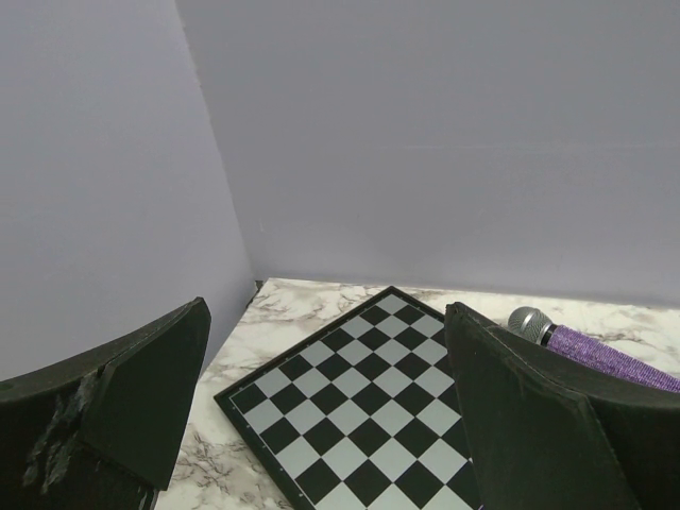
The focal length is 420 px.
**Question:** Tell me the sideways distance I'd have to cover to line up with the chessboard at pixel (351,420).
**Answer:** right 16 mm

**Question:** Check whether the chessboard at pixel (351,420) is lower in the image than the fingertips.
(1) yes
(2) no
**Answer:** 1

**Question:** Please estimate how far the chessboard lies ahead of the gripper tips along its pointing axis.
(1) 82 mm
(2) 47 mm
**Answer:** 1

